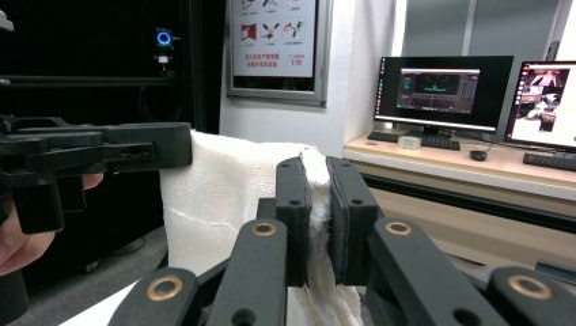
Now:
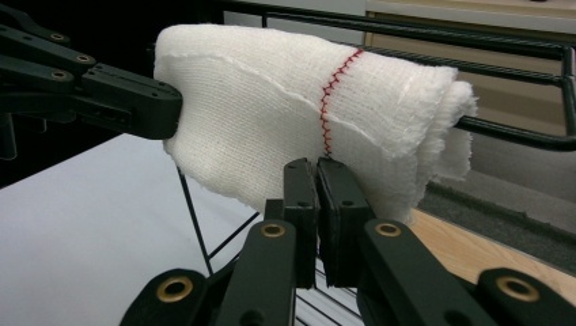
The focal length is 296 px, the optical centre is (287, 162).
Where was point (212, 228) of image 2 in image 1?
out of view
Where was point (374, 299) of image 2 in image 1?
on the gripper
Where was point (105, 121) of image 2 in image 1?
moved
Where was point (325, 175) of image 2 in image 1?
on the gripper
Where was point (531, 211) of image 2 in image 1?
out of view
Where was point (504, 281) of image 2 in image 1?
on the gripper
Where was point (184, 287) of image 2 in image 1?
on the gripper
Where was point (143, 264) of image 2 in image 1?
out of view
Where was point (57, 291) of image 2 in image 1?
out of view
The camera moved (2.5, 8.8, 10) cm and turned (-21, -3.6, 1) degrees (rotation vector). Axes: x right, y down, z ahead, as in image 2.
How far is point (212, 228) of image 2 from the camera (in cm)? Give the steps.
In image 1: out of view, so can't triangulate
Depth ≈ 39.5 cm
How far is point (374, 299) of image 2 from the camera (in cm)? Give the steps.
In image 1: it moves with the camera, so can't triangulate
Depth ≈ 6.6 cm
